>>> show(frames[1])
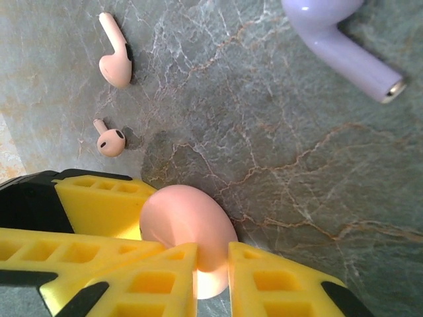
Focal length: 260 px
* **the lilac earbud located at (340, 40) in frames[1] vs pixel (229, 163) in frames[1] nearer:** lilac earbud located at (340, 40) in frames[1]
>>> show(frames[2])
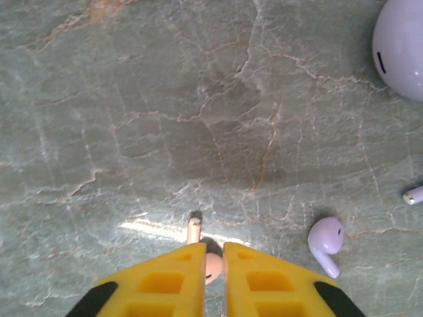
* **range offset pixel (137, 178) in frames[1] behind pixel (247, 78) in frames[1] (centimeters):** 7.7
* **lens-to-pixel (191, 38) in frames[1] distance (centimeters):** 8.7
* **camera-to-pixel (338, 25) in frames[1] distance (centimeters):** 5.6
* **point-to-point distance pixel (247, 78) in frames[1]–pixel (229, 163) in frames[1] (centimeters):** 3.2
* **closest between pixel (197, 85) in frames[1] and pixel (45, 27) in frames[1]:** pixel (197, 85) in frames[1]
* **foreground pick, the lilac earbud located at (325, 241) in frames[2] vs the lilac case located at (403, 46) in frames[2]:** lilac case
